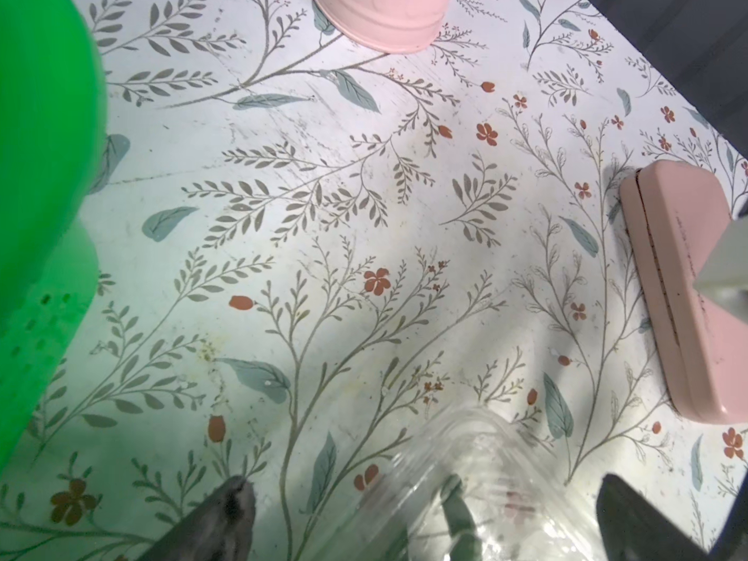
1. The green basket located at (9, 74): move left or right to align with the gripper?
Right.
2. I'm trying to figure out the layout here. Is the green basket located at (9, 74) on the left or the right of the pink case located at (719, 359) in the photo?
Left.
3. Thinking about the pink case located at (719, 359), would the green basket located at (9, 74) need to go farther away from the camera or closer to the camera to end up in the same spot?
Farther.
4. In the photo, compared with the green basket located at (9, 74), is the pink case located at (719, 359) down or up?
Down.
